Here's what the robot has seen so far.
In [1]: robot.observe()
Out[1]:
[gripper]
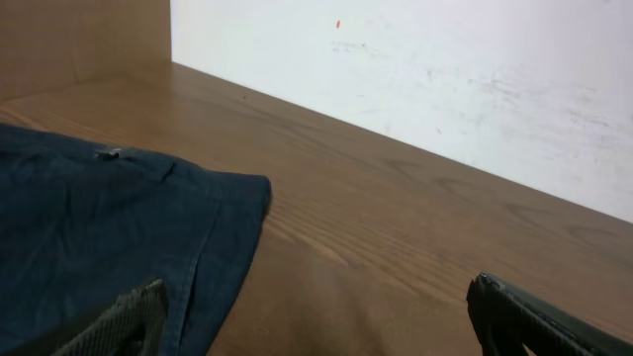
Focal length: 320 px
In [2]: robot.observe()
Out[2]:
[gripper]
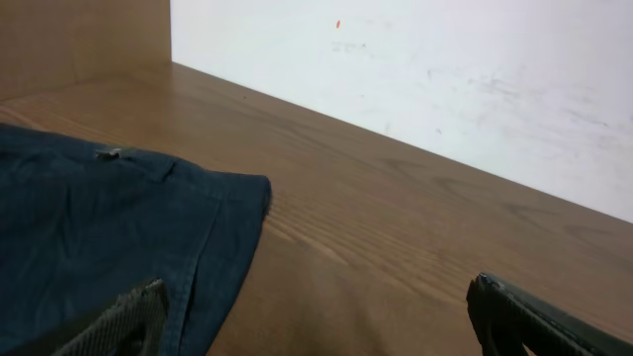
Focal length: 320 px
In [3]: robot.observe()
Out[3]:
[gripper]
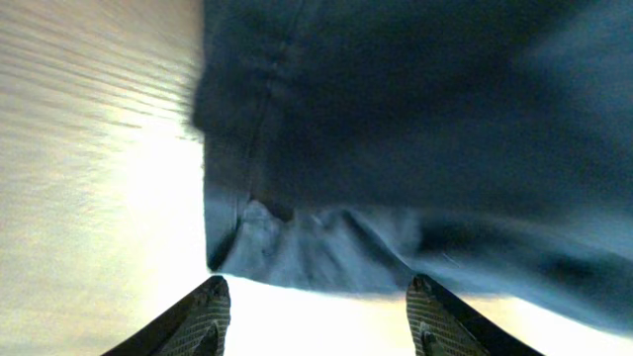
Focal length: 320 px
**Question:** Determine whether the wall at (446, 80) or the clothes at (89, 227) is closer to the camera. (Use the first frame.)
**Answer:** the clothes

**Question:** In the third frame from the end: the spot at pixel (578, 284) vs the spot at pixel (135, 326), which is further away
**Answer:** the spot at pixel (578, 284)

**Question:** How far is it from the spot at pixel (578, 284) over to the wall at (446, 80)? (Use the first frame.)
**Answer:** 34.8 cm

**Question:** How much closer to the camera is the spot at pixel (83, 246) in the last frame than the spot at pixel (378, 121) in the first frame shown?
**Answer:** 48.8 cm

